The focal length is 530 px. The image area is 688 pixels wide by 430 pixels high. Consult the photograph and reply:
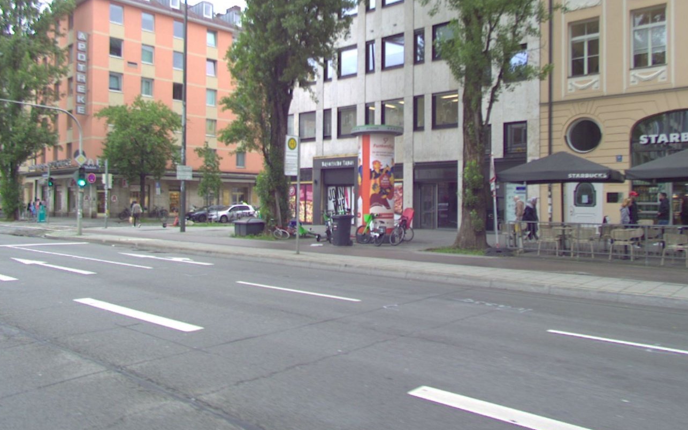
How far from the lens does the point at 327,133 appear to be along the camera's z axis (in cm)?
3076

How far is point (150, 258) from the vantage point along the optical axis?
49.7ft

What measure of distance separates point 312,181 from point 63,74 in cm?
2404

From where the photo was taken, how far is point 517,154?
2365 centimetres

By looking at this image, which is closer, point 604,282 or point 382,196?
point 604,282

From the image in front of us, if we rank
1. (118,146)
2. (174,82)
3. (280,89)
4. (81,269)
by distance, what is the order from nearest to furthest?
(81,269) < (280,89) < (118,146) < (174,82)

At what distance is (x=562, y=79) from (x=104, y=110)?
104 feet

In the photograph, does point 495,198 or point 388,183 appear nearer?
point 495,198

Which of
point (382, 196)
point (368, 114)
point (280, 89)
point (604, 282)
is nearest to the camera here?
point (604, 282)

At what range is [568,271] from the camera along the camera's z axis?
450 inches

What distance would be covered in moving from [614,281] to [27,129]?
41.2 meters

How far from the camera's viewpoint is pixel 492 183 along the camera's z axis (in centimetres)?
1561

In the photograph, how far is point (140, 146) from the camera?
39.1m

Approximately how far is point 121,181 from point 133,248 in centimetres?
2979

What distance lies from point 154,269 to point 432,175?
64.7ft

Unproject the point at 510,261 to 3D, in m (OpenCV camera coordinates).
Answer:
(4.17, 1.12, 13.65)

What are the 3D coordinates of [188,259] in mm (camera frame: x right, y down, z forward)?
(-4315, 1204, 14744)

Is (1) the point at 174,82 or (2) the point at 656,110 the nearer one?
(2) the point at 656,110

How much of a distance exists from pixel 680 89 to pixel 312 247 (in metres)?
14.5

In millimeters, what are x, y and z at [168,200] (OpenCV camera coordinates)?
(-16386, -1308, 49185)

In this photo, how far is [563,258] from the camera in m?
14.3

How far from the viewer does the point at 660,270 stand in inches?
459

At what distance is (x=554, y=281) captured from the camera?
10.1 meters
